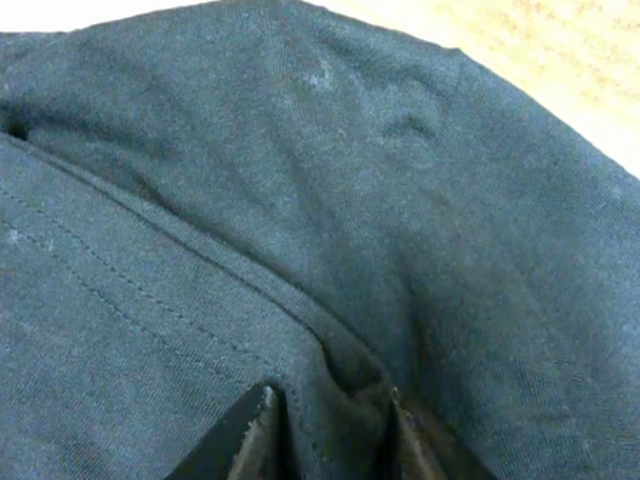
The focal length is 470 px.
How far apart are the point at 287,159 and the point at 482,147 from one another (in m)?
0.049

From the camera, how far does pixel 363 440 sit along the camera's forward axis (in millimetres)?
95

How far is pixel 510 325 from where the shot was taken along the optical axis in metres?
0.100

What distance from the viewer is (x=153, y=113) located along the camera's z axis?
11.8cm

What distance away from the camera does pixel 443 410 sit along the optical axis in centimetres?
9.8

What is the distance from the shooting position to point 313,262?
108 millimetres

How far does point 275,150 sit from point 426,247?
43mm

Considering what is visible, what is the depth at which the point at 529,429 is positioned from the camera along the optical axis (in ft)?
0.307

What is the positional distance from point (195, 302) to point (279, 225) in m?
0.026

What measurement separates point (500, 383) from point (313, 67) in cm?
8.4

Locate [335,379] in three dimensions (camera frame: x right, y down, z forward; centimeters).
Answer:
(0.3, 3.0, 10.0)

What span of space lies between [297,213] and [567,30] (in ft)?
0.264

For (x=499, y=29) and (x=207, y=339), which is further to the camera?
(x=499, y=29)

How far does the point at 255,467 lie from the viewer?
6.8 cm

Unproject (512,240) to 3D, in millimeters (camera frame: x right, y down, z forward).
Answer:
(46, 0, 109)

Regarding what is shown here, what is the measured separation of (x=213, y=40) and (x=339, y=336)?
0.254 ft

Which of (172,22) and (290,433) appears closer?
(290,433)

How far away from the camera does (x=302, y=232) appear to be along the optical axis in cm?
11.0

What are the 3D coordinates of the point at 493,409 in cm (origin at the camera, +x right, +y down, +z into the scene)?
(3.6, 3.5, 9.5)

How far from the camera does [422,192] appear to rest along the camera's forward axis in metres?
0.110
